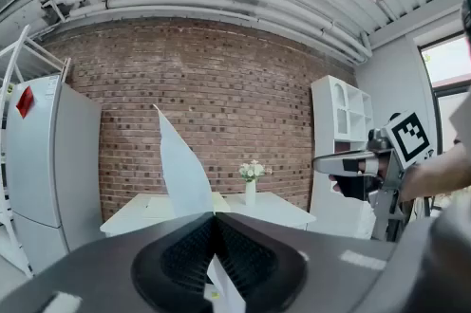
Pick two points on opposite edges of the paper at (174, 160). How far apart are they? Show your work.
Actual size ≈ 3.3 cm
Edge pixels: (162, 164), (194, 155)
Apparent size = √((194 − 162)² + (164 − 155)²) = 33 px
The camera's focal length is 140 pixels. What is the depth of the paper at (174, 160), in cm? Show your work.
Depth = focal length × actual size ÷ apparent size = 140 × 3.3 ÷ 33 = 14.0 cm
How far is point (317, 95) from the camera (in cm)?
134.4
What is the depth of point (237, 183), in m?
1.295
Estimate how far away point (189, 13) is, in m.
1.200
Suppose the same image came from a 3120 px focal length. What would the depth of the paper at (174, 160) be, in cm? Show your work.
Depth = focal length × actual size ÷ apparent size = 3120 × 3.3 ÷ 33 = 312.0 cm
